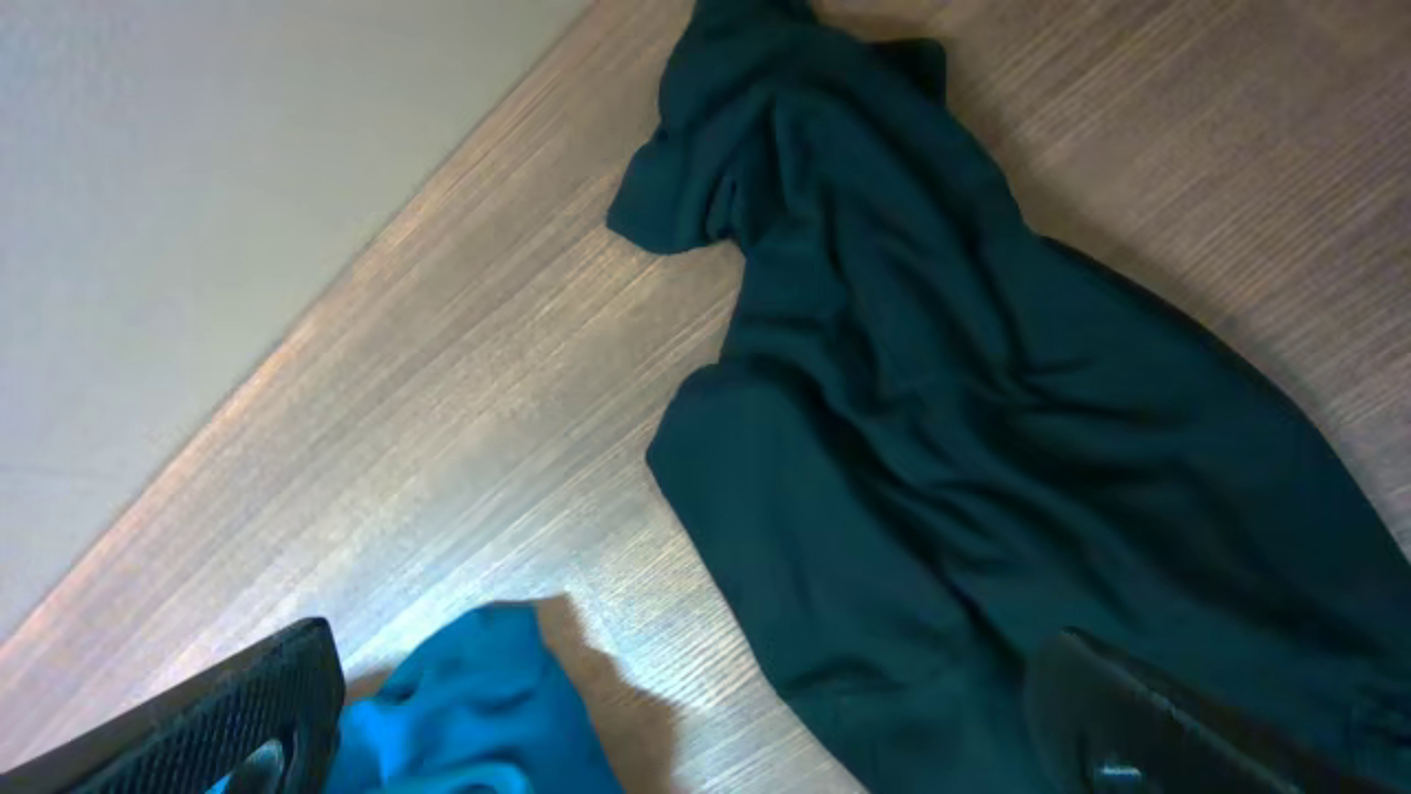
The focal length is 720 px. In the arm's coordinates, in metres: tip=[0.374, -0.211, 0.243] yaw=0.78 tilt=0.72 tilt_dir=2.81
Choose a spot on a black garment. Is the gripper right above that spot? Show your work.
Black garment: pixel (977, 462)
Where the gripper would land: (896, 581)
Offset right in the picture ~ 0.036 m
Offset up in the picture ~ 0.049 m
Picture right, in the arm's axes = (cos(yaw), sin(yaw)) = (cos(0.78), sin(0.78)) = (0.711, 0.703)
Picture up, in the arm's axes = (-sin(yaw), cos(yaw)) = (-0.703, 0.711)
Move = offset right * picture right + offset up * picture up = 0.036 * (0.711, 0.703) + 0.049 * (-0.703, 0.711) = (-0.009, 0.060) m
New position = tip + move = (0.374, -0.211) + (-0.009, 0.060) = (0.365, -0.151) m
Distance to move = sqrt((-0.009)**2 + 0.060**2) = 0.061 m
Lined up (within 0.02 m)? 0.061 >= 0.02, so no
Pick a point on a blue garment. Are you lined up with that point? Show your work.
Blue garment: pixel (472, 724)
Where the gripper would land: (896, 581)
Offset right in the picture ~ -0.210 m
Offset up in the picture ~ -0.075 m
Picture right, in the arm's axes = (cos(yaw), sin(yaw)) = (cos(0.78), sin(0.78)) = (0.711, 0.703)
Picture up, in the arm's axes = (-sin(yaw), cos(yaw)) = (-0.703, 0.711)
Move = offset right * picture right + offset up * picture up = -0.210 * (0.711, 0.703) + (-0.075) * (-0.703, 0.711) = (-0.097, -0.201) m
New position = tip + move = (0.374, -0.211) + (-0.097, -0.201) = (0.277, -0.412) m
Distance to move = sqrt((-0.097)**2 + (-0.201)**2) = 0.223 m
Lined up (within 0.02 m)? 0.223 >= 0.02, so no
